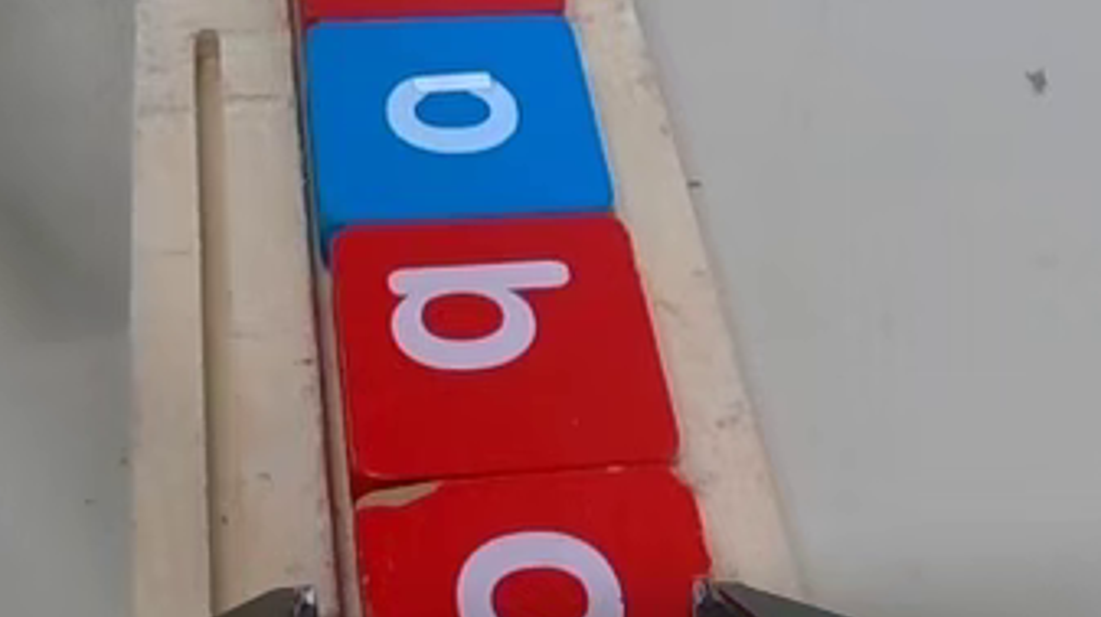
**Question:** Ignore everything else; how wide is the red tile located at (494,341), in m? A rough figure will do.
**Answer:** Approximately 0.03m

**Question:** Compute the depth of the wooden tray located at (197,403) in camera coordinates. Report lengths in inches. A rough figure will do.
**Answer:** Approximately 5in

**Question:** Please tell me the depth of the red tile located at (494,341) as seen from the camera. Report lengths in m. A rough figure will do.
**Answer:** Approximately 0.13m

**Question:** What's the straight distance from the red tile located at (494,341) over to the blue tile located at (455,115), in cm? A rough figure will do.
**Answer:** Approximately 3cm

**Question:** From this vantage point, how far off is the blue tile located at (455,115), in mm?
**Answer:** Approximately 144mm

